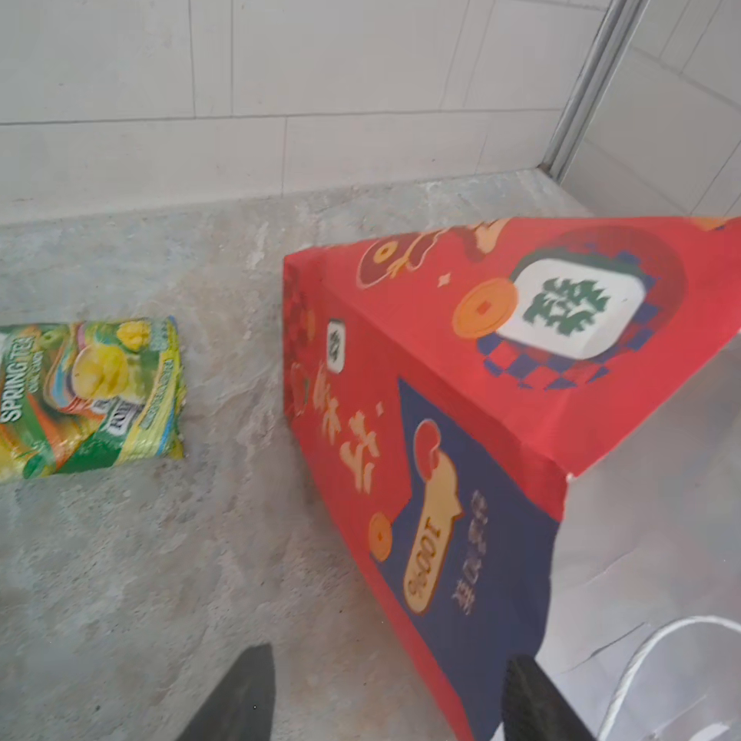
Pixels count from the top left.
The side of the gripper that the green packet at 46,399 is on is the left.
